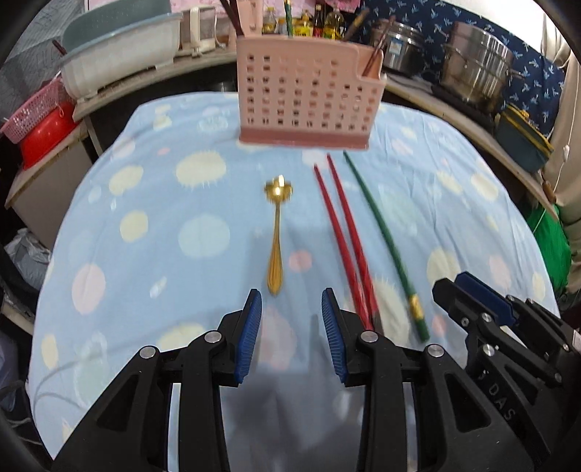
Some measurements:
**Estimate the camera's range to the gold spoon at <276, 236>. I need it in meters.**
0.20 m

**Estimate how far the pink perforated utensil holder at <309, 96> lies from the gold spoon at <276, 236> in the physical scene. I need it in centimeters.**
17 cm

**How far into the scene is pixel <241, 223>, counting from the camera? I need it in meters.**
0.20 m

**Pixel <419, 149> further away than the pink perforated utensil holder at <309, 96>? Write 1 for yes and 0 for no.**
1

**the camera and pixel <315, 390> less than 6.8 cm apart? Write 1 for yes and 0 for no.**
0

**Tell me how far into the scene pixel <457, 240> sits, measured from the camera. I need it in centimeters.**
21 cm

